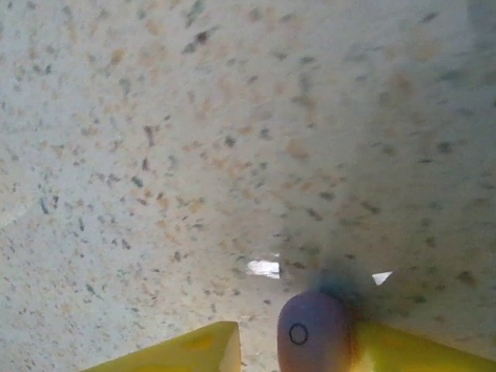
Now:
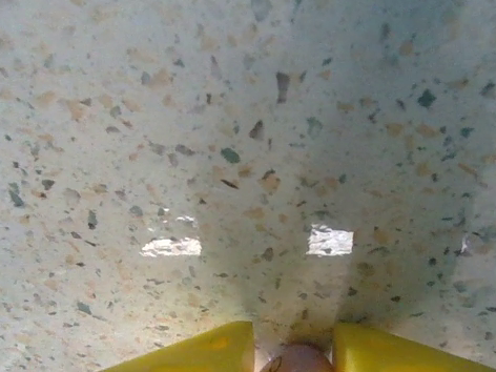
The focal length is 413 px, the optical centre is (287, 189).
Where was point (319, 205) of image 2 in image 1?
[194, 220]
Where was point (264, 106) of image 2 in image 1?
[144, 148]
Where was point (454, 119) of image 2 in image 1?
[251, 156]
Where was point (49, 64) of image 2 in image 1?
[41, 124]
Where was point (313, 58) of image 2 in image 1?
[159, 116]
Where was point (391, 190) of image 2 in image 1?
[233, 210]
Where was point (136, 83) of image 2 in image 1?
[80, 135]
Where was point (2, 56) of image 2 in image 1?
[21, 120]
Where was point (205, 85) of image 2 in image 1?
[111, 135]
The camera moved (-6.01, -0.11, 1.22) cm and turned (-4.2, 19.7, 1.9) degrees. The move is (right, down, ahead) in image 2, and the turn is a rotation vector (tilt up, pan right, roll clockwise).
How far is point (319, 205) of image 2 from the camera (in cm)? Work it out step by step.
Match in image 1: (194, 220)
Lens distortion: small
Corrected for the turn = (194, 220) rotated by (4.2, -19.7, -1.9) degrees = (26, 198)
Disparity in x = 26 − 319 = -293 px
Pixels from centre = 26 − 287 = -261 px
Depth = (focal length × move right − pixels from centre × move ahead) ÷ disparity = (413 × (-6.01) − (-261) × 1.22) ÷ (-293) = (-2482.13 − (-318.42)) ÷ (-293) = -2163.71 ÷ (-293) = 7.4 cm
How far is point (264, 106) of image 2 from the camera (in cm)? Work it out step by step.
Match in image 1: (144, 148)
Lens distortion: small
Corrected for the turn = (144, 148) rotated by (4.2, -19.7, -1.9) degrees = (-50, 113)
Disparity in x = -50 − 264 = -314 px
Pixels from centre = -50 − 287 = -337 px
Depth = (focal length × move right − pixels from centre × move ahead) ÷ disparity = (413 × (-6.01) − (-337) × 1.22) ÷ (-314) = (-2482.13 − (-411.14)) ÷ (-314) = -2070.99 ÷ (-314) = 6.6 cm
